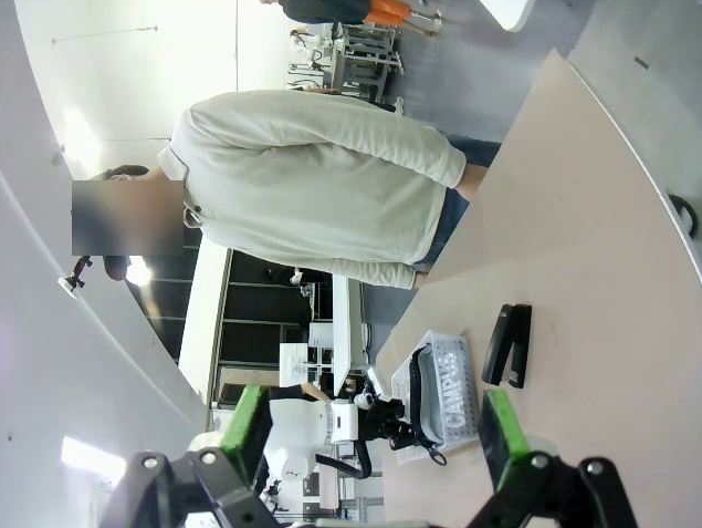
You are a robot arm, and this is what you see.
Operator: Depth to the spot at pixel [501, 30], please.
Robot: Looks like 206.8 centimetres.
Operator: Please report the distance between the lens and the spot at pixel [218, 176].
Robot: The depth is 83.5 centimetres.
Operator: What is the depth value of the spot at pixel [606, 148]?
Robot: It's about 36.9 centimetres away.
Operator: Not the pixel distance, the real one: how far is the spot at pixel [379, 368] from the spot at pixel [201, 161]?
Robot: The distance is about 89.8 centimetres.
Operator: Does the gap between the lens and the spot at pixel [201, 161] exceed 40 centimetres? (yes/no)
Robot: Yes.
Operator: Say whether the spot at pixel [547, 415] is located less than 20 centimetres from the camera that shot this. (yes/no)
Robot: No.
